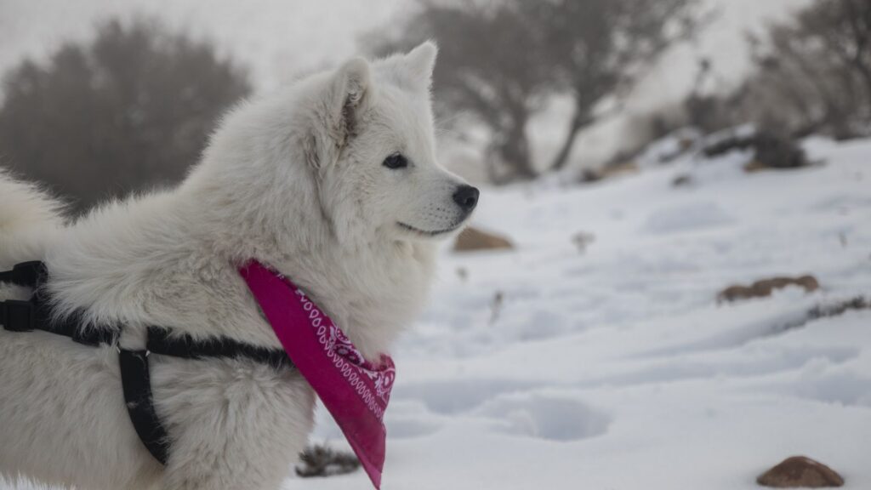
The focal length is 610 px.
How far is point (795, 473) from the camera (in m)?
2.168
